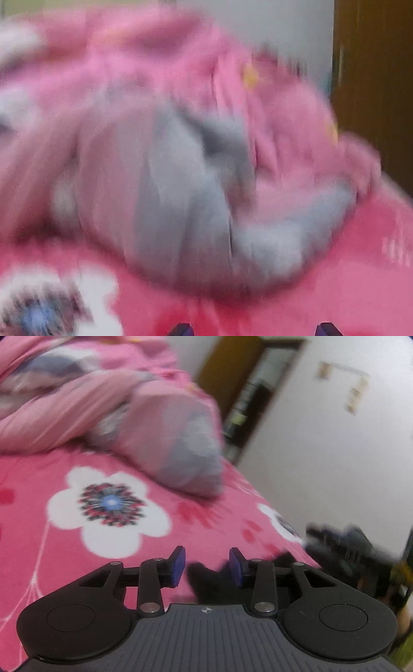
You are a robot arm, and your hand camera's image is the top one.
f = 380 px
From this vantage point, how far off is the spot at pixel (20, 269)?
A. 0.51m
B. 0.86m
A.
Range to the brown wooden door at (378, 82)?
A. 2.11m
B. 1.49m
A.
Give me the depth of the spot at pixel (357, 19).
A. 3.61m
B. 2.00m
B.
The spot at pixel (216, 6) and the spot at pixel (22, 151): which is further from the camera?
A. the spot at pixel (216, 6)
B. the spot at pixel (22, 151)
A.
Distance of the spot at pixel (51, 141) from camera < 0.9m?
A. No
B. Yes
B.
